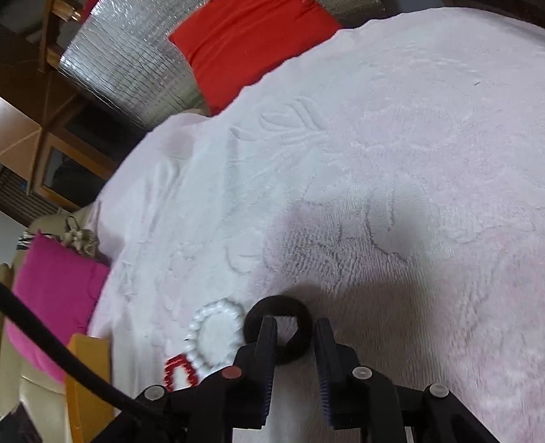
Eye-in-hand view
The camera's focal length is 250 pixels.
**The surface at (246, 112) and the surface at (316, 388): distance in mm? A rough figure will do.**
387 mm

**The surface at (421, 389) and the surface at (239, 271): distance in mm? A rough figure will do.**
150 mm

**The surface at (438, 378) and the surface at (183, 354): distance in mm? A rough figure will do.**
195 mm

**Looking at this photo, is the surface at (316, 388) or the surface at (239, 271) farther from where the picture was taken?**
the surface at (239, 271)

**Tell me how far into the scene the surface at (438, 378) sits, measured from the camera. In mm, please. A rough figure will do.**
81 mm

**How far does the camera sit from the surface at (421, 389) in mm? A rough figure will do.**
83 mm

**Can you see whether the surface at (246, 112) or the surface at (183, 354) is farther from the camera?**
the surface at (246, 112)

